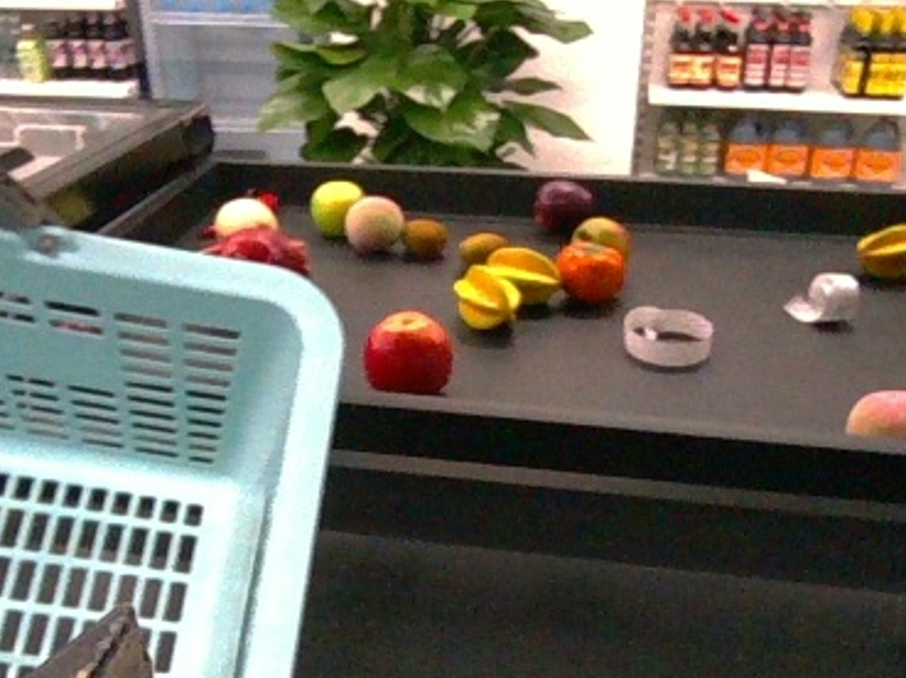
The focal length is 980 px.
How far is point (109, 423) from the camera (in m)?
0.543
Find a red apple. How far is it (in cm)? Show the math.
Position in the image: (411, 352)
Edge pixels: (364, 352), (453, 352)
Size in pixels = 453 - 364 = 89 px
Real size ≈ 9.0 cm
Depth = focal length * real size / size in pixels = 980 * 9.0 / 89 = 99.1 cm
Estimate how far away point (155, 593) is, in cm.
57.4
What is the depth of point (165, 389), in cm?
51.2
